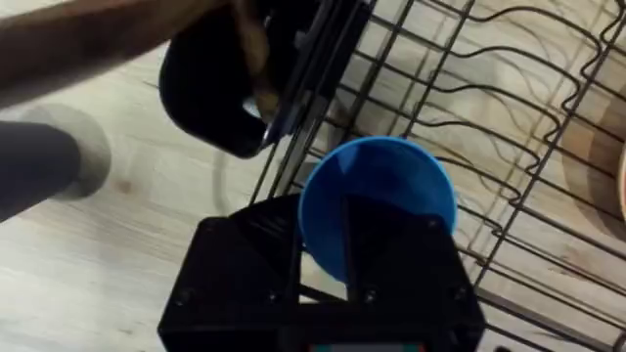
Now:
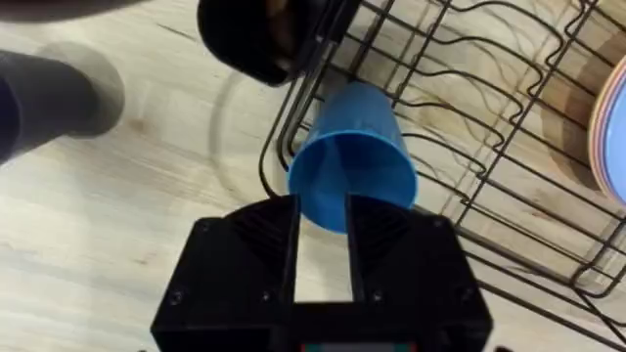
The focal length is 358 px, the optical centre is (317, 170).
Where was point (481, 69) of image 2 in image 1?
[490, 119]
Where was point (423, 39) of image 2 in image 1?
[423, 87]
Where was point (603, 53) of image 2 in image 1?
[624, 94]
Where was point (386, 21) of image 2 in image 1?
[383, 69]
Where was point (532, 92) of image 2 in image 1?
[549, 139]
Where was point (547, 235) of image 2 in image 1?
[580, 296]
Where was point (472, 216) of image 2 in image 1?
[491, 277]
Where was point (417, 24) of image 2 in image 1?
[416, 72]
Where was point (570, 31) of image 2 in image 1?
[587, 73]
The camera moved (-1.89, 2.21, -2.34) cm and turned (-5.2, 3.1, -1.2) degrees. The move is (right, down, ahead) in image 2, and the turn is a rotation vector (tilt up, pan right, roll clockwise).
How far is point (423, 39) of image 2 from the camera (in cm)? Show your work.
Match in image 1: (423, 87)
Lens distortion: small
Corrected for the turn = (423, 87) rotated by (5.2, -3.1, 1.2) degrees = (407, 56)
Disparity in y = 56 - 39 = 17 px
Pixels from centre = 56 - 170 = -114 px
Depth = (focal length × move down - pixels from centre × move ahead) / disparity = (358 × 2.21 - (-114) × (-2.34)) / 17 = (791.18 - 266.76) / 17 = 524.42 / 17 = 30.8 cm
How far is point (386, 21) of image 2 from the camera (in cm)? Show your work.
Match in image 1: (383, 69)
Lens distortion: small
Corrected for the turn = (383, 69) rotated by (5.2, -3.1, 1.2) degrees = (367, 35)
Disparity in x = 367 - 386 = -19 px
Pixels from centre = 367 - 317 = 50 px
Depth = (focal length × move right - pixels from centre × move ahead) / disparity = (358 × (-1.89) - 50 × (-2.34)) / (-19) = (-676.62 - (-117)) / (-19) = -559.62 / (-19) = 29.5 cm
